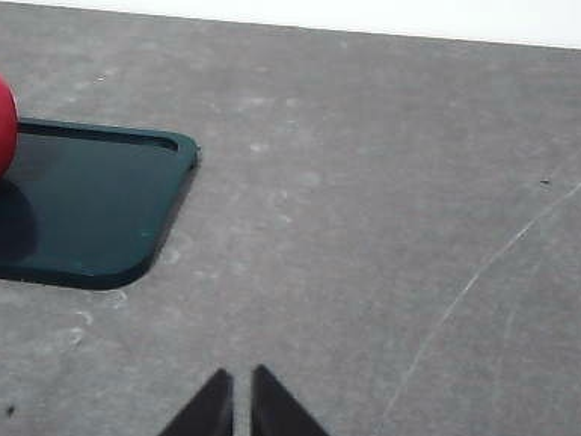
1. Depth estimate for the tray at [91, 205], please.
Looks like 376 millimeters.
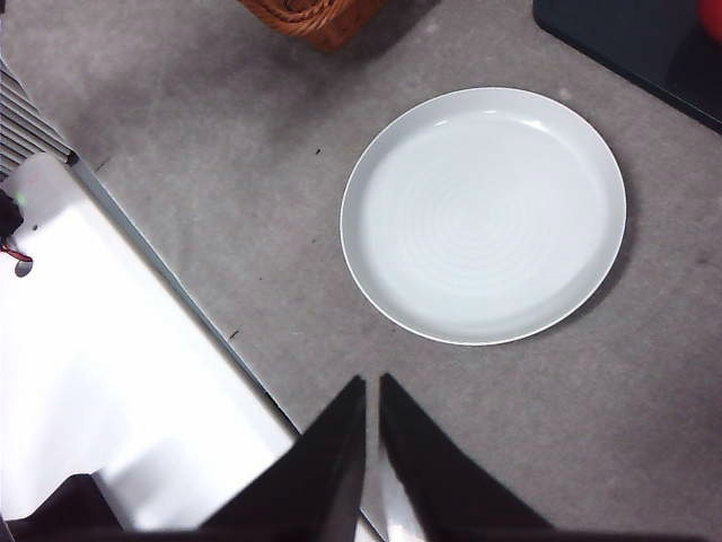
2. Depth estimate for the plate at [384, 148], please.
Looks like 379 millimeters.
